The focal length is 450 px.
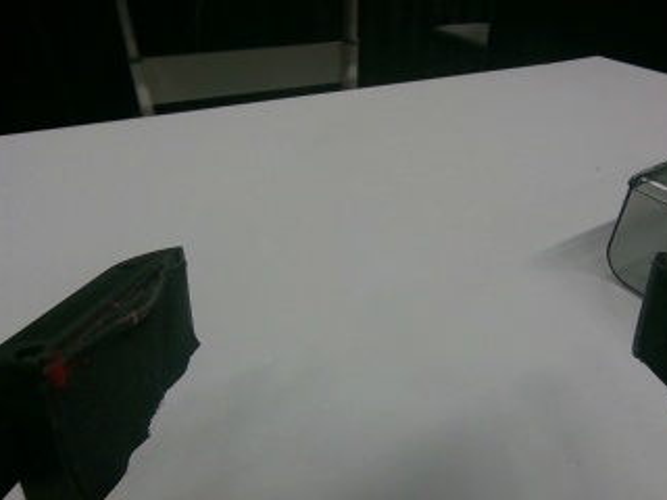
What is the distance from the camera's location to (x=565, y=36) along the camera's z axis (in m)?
1.02

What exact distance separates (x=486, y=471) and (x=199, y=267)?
148 millimetres

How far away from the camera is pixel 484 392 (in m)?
0.15

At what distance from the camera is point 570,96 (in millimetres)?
430

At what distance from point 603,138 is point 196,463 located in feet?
1.18

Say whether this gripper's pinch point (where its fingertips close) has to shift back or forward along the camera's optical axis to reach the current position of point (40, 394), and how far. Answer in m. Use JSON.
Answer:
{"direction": "back", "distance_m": 0.056}

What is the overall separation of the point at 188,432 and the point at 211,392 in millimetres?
15

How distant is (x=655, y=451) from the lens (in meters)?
0.13

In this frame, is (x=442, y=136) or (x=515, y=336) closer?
(x=515, y=336)

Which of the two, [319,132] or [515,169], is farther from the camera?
[319,132]

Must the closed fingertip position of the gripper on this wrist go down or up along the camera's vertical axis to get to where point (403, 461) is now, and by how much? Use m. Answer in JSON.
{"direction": "down", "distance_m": 0.056}

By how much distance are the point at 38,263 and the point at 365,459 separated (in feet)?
0.58

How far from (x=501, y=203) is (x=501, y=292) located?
0.08m

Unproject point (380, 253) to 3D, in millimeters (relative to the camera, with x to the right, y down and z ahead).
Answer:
(23, 2, 221)

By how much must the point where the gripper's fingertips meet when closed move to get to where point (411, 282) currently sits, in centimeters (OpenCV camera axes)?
(1.6, 0.7, 8.9)

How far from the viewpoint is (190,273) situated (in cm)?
21.1

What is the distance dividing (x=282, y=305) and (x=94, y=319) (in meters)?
0.13

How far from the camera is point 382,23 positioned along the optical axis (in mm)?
2013

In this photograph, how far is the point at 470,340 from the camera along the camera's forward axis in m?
0.17

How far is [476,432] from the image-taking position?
0.459 ft

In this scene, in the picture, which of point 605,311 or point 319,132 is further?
point 319,132

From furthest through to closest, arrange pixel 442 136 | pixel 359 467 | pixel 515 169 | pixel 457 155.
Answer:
pixel 442 136, pixel 457 155, pixel 515 169, pixel 359 467

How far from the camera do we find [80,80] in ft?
4.57

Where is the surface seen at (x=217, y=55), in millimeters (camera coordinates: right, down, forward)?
(-387, -658, 1560)

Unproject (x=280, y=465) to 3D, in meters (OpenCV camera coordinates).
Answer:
(-0.015, 0.064, 0.134)

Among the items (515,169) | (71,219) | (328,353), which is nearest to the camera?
(328,353)

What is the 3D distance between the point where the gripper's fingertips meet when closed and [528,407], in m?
0.07
